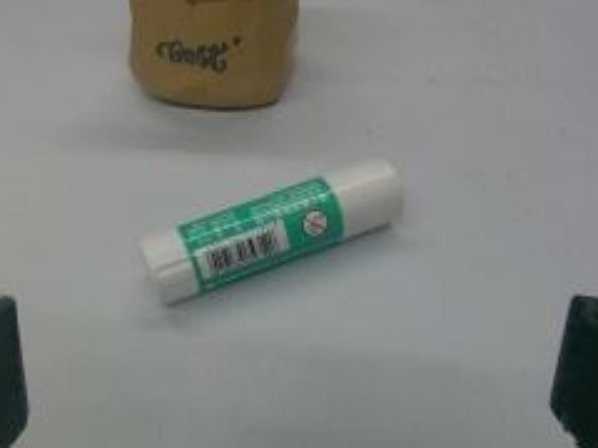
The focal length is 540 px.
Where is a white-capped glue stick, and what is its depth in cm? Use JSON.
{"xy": [327, 210], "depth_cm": 19.0}
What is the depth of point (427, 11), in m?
0.304
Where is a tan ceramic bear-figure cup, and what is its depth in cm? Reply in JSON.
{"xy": [213, 28], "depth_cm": 22.4}
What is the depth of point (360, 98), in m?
0.262
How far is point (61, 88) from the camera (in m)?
0.288
